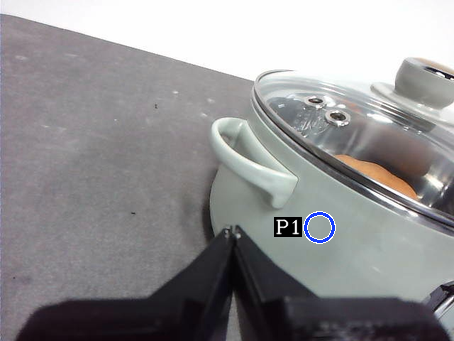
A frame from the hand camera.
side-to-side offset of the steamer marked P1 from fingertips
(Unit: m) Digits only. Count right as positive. +0.052
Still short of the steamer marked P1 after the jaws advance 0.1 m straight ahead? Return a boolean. false
